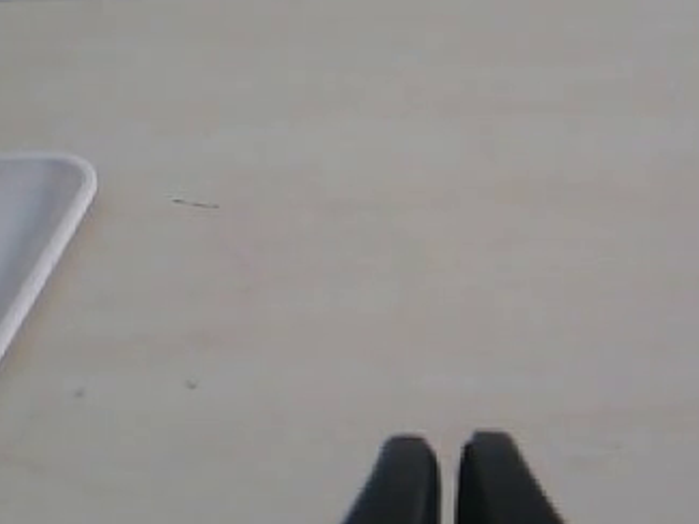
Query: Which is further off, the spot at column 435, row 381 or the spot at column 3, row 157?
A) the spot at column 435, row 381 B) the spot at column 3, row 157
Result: B) the spot at column 3, row 157
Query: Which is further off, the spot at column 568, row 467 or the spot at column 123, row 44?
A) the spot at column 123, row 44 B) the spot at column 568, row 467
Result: A) the spot at column 123, row 44
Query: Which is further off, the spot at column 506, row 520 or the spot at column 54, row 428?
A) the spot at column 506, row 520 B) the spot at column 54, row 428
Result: B) the spot at column 54, row 428
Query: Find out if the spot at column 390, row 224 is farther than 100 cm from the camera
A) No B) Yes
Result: A) No
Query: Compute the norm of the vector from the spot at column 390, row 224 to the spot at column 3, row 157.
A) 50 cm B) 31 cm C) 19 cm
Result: C) 19 cm
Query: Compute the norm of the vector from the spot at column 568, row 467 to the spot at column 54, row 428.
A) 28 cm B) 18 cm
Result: B) 18 cm
